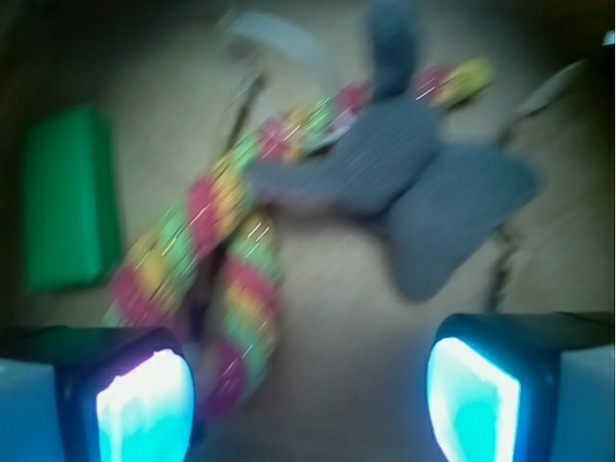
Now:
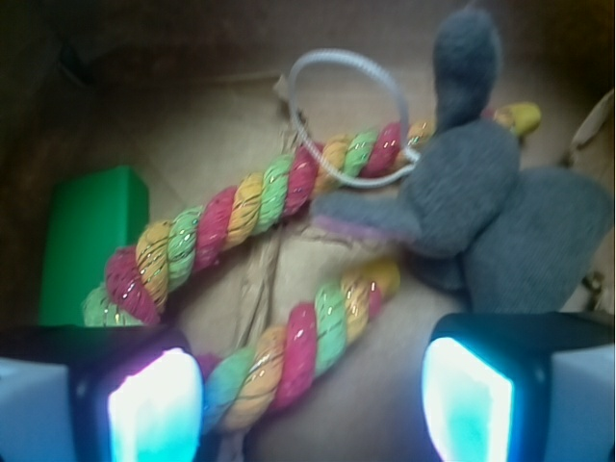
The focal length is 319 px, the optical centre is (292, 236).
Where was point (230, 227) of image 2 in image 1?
moved
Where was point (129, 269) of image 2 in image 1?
moved
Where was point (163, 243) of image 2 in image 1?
moved
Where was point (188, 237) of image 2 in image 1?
moved
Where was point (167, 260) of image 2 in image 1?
moved
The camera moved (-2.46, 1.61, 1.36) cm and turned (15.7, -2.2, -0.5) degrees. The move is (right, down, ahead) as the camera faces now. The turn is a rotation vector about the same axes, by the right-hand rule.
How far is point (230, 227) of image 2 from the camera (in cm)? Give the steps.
Same point in image 1: it moved, so can't triangulate
Depth ≈ 10.5 cm
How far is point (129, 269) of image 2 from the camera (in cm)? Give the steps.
Same point in image 1: it moved, so can't triangulate
Depth ≈ 9.5 cm
